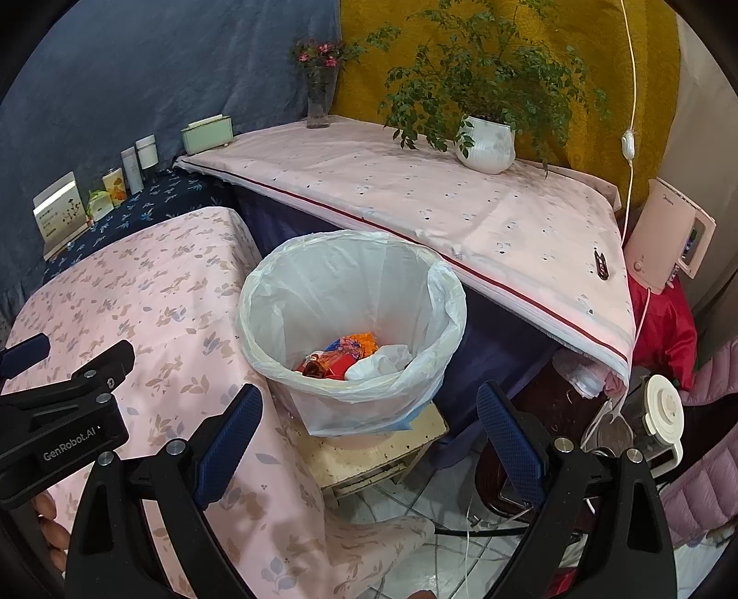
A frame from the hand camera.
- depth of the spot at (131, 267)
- Close to 37.1 cm.
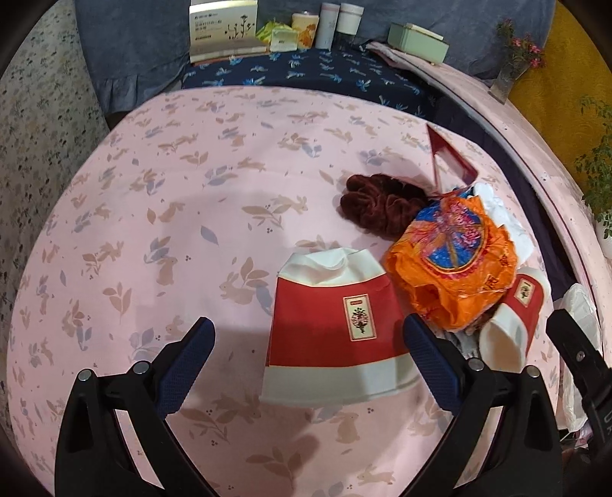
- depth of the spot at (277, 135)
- Close to 23.7 cm.
